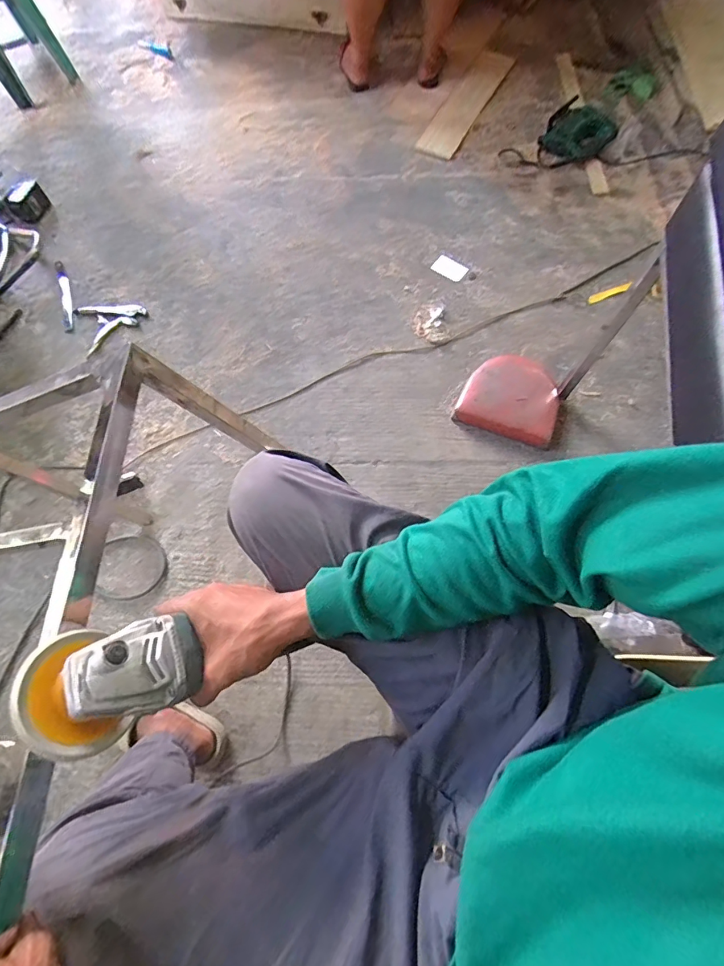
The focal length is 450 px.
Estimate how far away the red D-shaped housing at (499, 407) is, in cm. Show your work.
Edges: (463, 387), (557, 418)
True span parallel to the image plane ≈ 24.9 cm
Span in pixels = √((557 − 463)² + (418 − 387)²) = 99 px
Depth = focal length × true span / span in pixels = 450 × 24.9 / 99 = 113.2 cm
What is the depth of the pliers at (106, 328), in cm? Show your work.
Edges: (87, 352), (149, 315)
True span parallel to the image plane ≈ 21.5 cm
Span in pixels = √((149 − 87)² + (352 − 315)²) = 72 px
Depth = focal length × true span / span in pixels = 450 × 21.5 / 72 = 134.4 cm
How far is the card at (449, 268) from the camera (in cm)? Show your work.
Edges: (435, 260), (464, 277)
True span parallel to the image plane ≈ 10.2 cm
Span in pixels = √((464 − 435)² + (277 − 260)²) = 34 px
Depth = focal length × true span / span in pixels = 450 × 10.2 / 34 = 135.0 cm
